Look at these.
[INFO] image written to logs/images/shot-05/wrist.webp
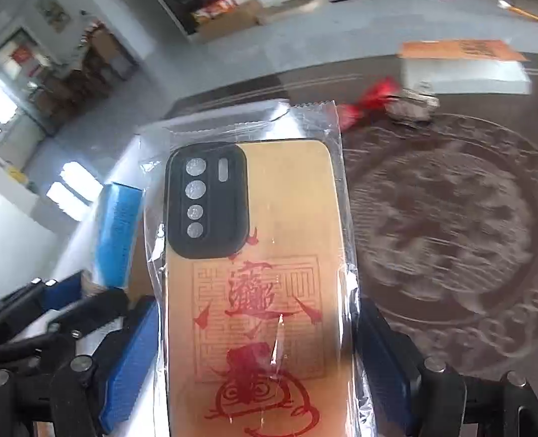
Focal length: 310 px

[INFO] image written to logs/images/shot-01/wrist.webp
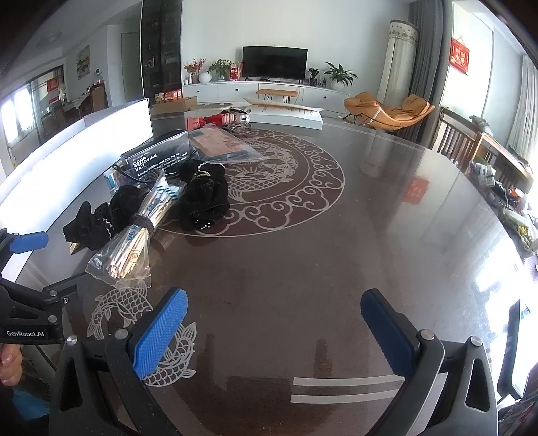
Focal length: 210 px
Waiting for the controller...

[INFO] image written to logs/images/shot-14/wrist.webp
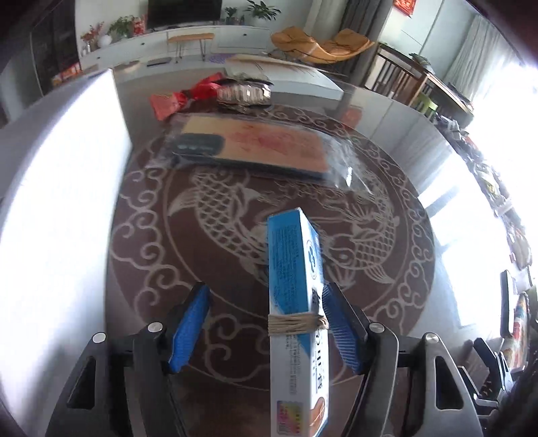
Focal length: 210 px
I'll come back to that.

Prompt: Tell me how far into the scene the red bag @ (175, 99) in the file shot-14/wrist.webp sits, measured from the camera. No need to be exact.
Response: Roughly 21 centimeters.

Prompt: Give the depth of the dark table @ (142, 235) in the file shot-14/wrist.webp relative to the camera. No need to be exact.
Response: The camera is 15 centimeters from the dark table @ (142, 235) in the file shot-14/wrist.webp.

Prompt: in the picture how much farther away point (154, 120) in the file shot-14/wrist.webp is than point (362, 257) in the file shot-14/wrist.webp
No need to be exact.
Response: The gap is 4 centimeters.

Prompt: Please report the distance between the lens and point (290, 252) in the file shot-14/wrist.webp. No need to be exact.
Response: I'd estimate 12 centimeters.

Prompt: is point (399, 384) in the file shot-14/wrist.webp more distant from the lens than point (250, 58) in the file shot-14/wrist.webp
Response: No

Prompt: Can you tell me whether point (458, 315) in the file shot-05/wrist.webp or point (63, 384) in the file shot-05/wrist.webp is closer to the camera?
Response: Looks like point (63, 384) in the file shot-05/wrist.webp.

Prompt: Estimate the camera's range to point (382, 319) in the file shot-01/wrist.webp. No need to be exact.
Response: Approximately 8 centimeters.

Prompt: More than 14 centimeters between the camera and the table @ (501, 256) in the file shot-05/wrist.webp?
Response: Yes

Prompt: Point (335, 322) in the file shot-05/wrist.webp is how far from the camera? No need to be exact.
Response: The camera is 10 centimeters from point (335, 322) in the file shot-05/wrist.webp.

